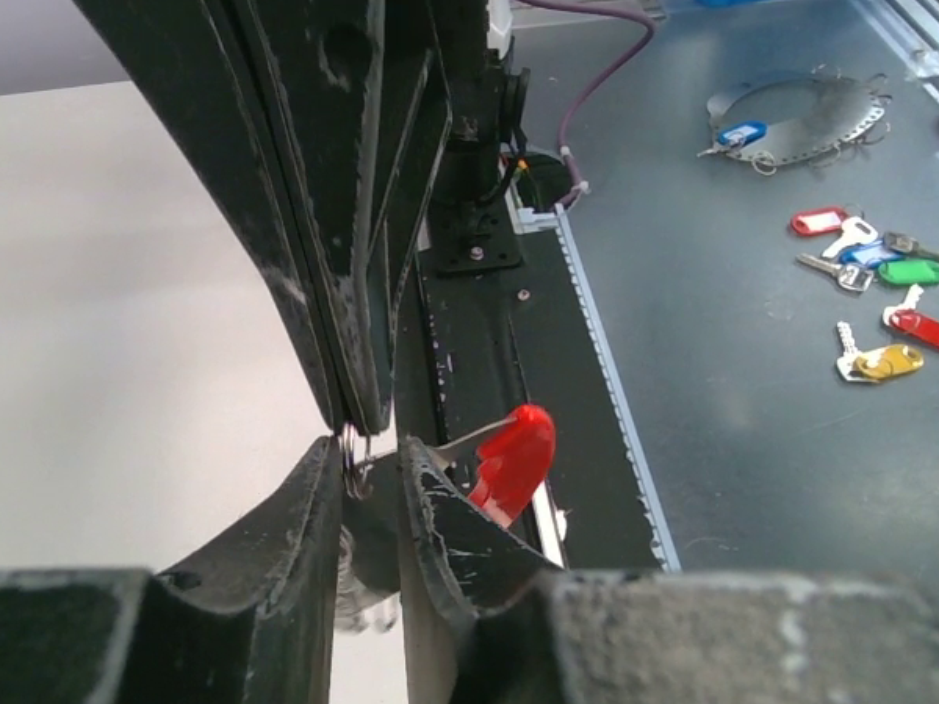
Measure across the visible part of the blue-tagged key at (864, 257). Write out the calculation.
Actual span ~ 4.2 cm
Edges: (842, 263), (892, 250)
Apparent span = sqrt((892 - 842)**2 + (263 - 250)**2) = 52 px
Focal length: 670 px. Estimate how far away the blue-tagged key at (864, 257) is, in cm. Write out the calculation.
Depth = focal length * actual span / apparent span = 670 * 4.2 / 52 = 54.1 cm
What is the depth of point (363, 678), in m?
0.391
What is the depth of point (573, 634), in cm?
3.2
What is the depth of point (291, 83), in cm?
10.0
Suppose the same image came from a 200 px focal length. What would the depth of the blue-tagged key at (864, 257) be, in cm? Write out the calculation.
Depth = focal length * actual span / apparent span = 200 * 4.2 / 52 = 16.2 cm
